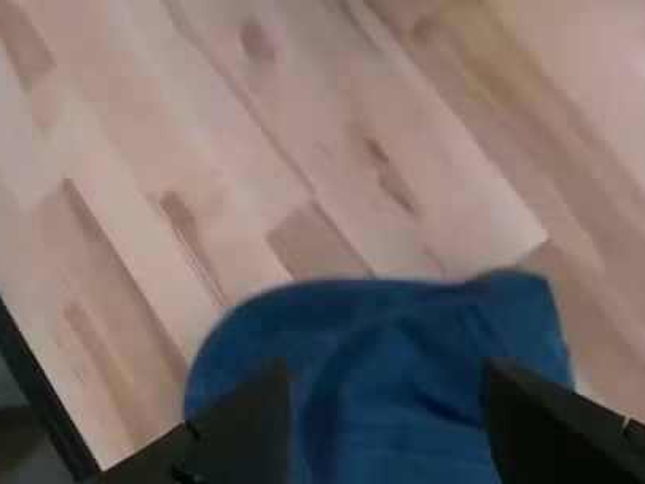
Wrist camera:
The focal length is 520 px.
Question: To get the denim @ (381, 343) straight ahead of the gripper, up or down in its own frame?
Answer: down

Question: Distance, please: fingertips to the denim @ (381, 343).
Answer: 5.6 in

